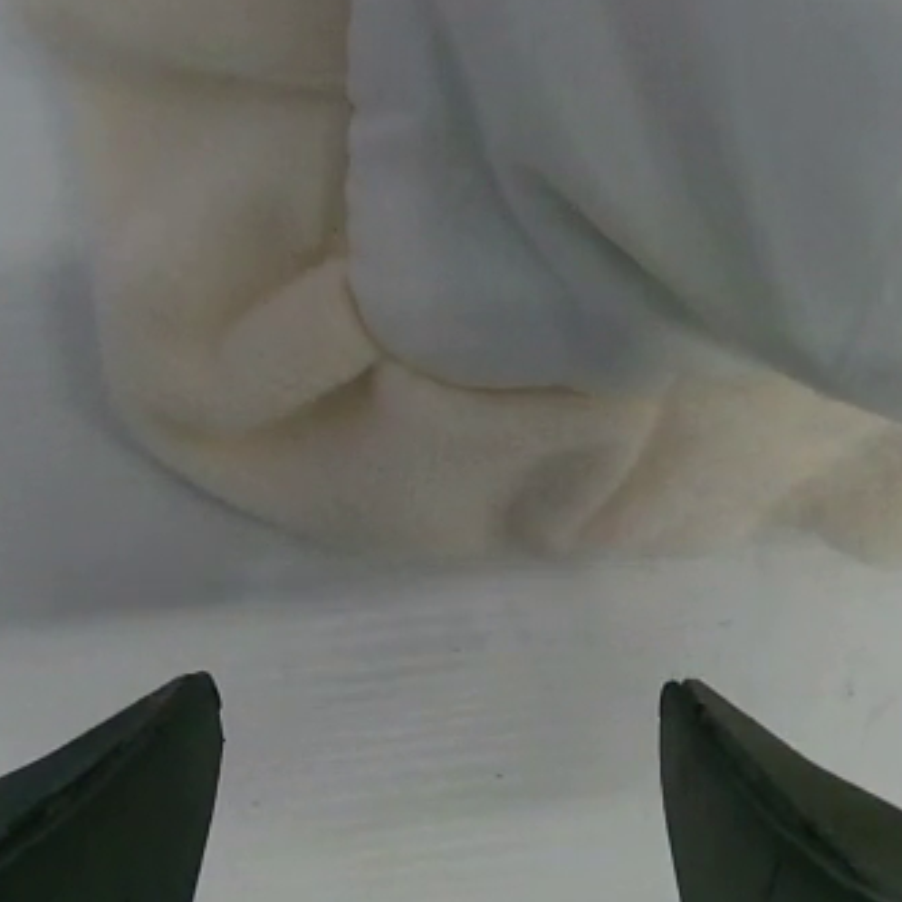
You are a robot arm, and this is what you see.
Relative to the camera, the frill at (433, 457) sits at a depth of 15.0 centimetres.
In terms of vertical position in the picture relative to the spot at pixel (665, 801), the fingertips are further up.
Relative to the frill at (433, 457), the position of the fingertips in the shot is lower.
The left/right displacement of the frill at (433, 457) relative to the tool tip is 0.2 centimetres to the left.
